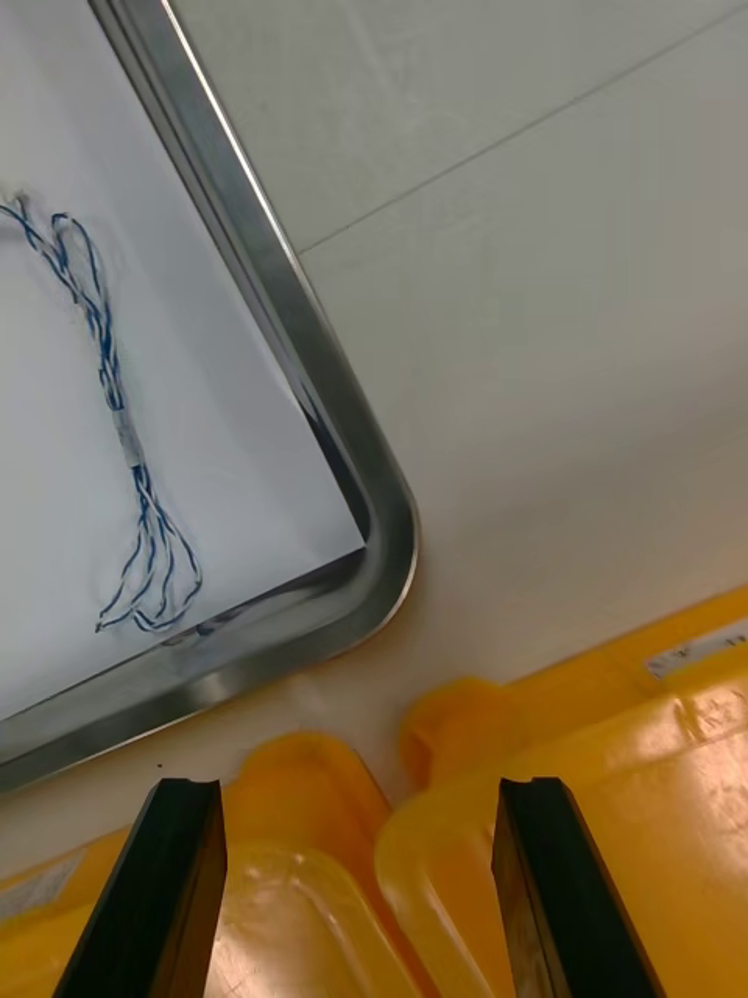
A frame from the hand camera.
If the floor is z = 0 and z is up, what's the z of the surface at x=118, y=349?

Its height is 0.0 centimeters.

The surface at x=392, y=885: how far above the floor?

Its height is 6.9 centimeters.

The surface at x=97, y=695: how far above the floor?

It's 1.7 centimeters up.

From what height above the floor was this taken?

It's 20.9 centimeters up.

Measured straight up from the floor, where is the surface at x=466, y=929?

It's 6.4 centimeters up.

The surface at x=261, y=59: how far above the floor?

Its height is 0.0 centimeters.

